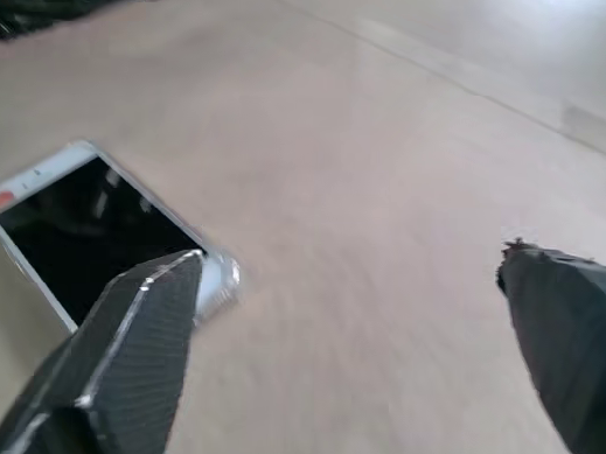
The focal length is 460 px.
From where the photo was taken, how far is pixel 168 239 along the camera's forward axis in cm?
19.1

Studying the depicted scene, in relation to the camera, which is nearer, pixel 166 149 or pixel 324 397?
pixel 324 397

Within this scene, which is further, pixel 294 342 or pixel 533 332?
pixel 294 342

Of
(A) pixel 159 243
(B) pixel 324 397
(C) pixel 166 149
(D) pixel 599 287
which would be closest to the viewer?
(D) pixel 599 287

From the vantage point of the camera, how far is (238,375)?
15.5 centimetres

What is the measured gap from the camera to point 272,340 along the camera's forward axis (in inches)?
6.40

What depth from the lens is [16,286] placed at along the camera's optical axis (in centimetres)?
18.9

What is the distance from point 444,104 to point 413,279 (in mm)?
111

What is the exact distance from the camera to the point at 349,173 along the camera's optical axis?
211 millimetres

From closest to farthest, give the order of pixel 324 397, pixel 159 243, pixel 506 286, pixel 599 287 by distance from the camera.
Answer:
pixel 599 287 → pixel 506 286 → pixel 324 397 → pixel 159 243

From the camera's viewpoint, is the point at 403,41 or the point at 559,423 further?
the point at 403,41

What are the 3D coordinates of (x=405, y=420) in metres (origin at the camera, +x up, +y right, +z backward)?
(-0.060, 0.032, -0.141)

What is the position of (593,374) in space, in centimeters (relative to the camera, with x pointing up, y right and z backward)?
(-2.3, 4.5, -7.0)

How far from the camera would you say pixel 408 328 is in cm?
16.0

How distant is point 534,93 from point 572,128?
31 millimetres

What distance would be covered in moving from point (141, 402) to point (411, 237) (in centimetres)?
13.6

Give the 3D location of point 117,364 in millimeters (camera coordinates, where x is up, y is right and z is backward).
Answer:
(-19, -25, -62)

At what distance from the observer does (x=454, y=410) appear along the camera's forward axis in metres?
0.14

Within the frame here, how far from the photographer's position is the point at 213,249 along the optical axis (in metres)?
0.19

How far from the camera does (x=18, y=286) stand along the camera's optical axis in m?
0.19

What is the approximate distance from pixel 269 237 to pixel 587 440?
138 millimetres

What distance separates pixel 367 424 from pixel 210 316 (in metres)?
0.07

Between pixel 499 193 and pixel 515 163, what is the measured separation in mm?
21
